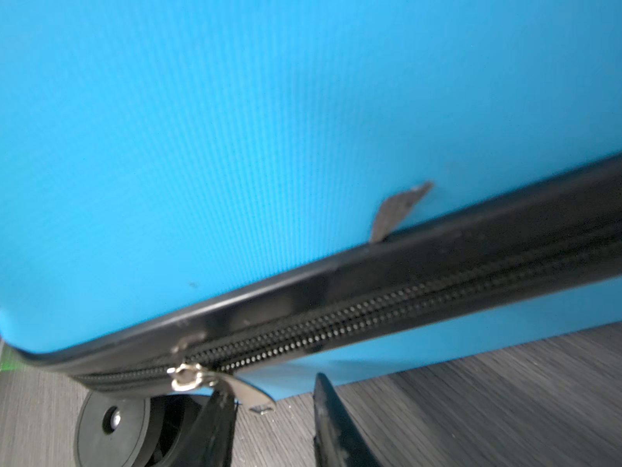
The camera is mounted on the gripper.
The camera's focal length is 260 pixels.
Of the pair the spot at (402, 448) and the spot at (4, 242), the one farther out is the spot at (402, 448).
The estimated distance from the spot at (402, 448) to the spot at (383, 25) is 16.0 cm.
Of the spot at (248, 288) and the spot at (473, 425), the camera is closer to the spot at (248, 288).
